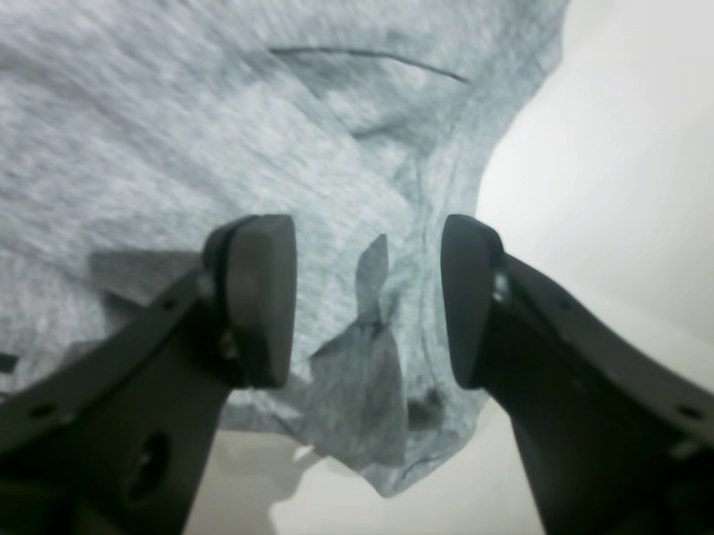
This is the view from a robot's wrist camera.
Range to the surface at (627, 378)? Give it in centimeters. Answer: 5 cm
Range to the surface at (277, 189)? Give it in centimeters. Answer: 14 cm
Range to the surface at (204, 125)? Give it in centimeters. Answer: 13 cm
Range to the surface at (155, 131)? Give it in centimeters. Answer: 13 cm
